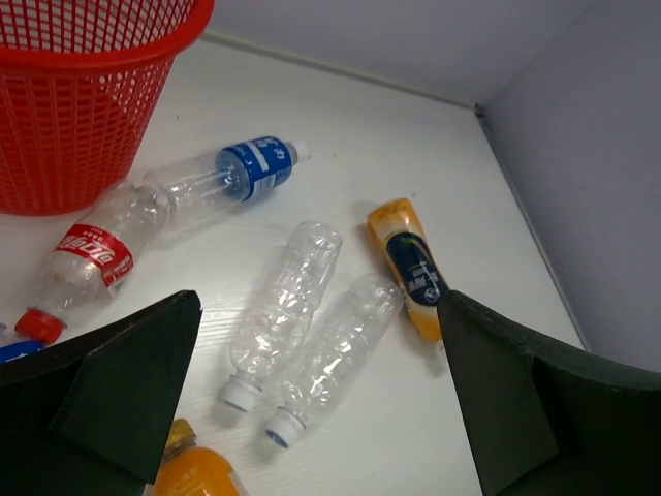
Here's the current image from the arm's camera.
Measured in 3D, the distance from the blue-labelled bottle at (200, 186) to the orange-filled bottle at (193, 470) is 26.5 cm.
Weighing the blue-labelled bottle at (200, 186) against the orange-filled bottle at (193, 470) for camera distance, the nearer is the orange-filled bottle.
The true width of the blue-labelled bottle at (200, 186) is 6.2 cm.
